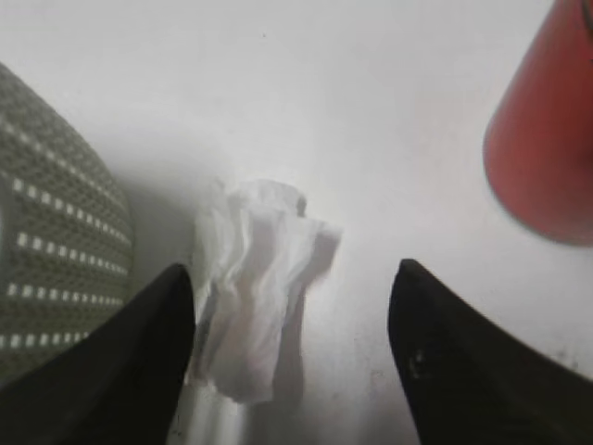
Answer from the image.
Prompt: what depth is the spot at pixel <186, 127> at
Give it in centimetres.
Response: 16.7 centimetres.

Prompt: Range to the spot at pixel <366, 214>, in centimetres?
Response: 14.8 centimetres.

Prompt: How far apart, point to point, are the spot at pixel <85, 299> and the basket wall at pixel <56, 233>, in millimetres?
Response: 24 millimetres.

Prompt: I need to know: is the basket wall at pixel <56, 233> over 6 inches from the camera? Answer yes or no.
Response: No.

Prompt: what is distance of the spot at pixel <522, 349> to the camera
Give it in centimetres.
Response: 7.9 centimetres.

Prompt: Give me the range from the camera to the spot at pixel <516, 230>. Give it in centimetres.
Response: 13.9 centimetres.

